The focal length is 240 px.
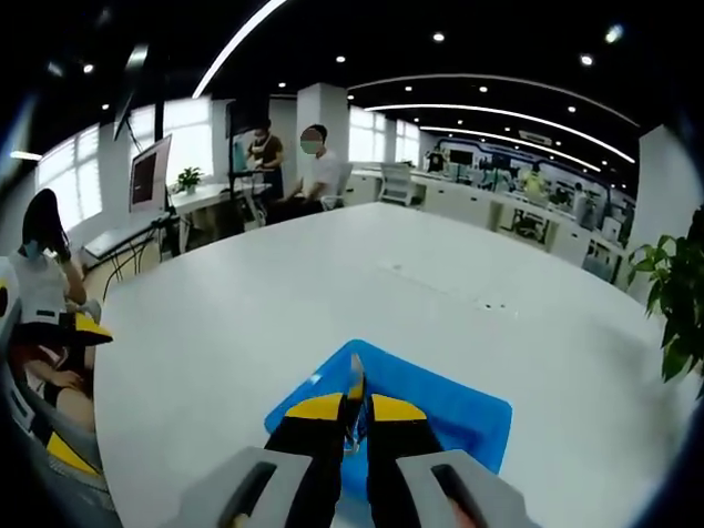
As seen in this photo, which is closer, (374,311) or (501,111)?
(374,311)

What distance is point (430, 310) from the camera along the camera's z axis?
35.1cm

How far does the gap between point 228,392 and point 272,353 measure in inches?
2.98

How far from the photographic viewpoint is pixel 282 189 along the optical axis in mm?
2508

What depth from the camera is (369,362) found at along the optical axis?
20.9cm

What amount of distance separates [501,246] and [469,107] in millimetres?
4566

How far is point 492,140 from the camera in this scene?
4.41 metres

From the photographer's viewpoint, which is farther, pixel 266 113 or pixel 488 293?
pixel 266 113

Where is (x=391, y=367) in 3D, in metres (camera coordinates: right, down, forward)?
(0.037, 0.094, 0.197)

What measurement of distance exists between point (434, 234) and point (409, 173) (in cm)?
221.5

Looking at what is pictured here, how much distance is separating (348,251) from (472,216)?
217.8 cm

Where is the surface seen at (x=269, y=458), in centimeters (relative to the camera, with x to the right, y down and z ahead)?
(-2.3, 5.3, 4.5)

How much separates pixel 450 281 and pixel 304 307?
11.19 inches

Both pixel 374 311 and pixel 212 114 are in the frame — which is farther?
pixel 212 114

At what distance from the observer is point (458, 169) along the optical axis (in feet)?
15.02

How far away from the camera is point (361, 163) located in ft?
16.80

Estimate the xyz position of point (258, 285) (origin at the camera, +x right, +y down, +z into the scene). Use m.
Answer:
(-0.171, 0.038, 0.404)

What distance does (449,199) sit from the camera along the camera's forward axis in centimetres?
236.0

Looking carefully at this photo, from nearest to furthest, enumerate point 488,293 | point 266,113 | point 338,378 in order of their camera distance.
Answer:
point 338,378
point 488,293
point 266,113

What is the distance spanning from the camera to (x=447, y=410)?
17.0 centimetres

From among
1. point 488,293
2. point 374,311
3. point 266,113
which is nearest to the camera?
point 374,311

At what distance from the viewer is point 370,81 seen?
3.29m

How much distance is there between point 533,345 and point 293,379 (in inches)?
13.64
